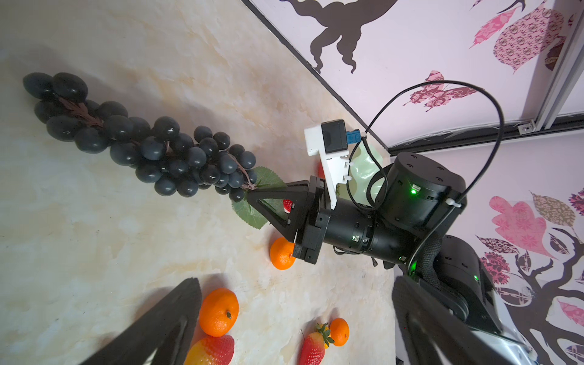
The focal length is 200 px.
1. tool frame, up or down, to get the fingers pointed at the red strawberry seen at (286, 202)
down
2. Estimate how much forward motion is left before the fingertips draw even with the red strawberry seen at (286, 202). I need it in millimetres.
161
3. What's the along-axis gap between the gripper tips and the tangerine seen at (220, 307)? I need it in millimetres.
74
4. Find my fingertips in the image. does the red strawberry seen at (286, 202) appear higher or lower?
higher
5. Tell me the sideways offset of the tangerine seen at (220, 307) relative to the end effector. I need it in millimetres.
left: 79
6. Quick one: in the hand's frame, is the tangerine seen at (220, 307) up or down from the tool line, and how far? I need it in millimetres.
down: 130
